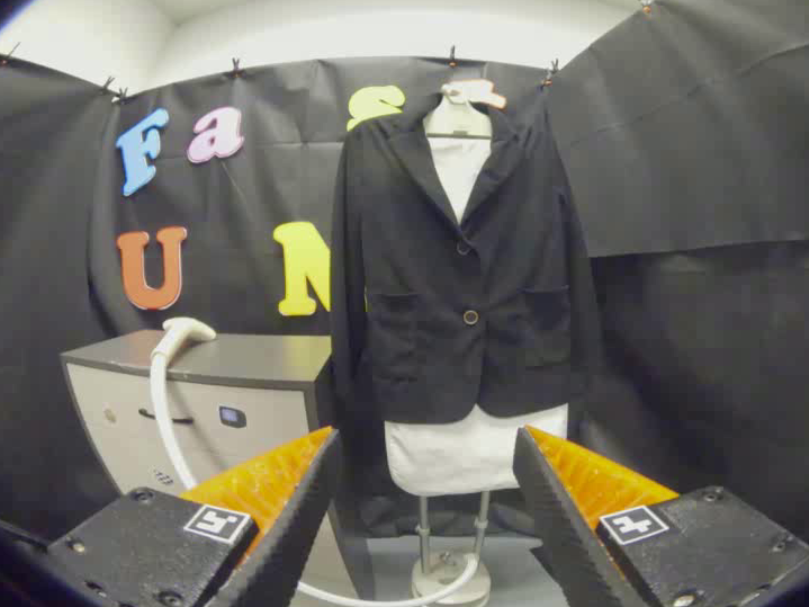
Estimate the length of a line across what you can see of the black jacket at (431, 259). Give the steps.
Physical span ~ 44.5 cm
Edges: (331, 265), (585, 250)
Span in the image = sqrt((585 - 331)**2 + (265 - 250)**2) = 254 px
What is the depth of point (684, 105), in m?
0.524
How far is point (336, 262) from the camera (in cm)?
59.8
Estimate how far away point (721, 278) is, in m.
0.540
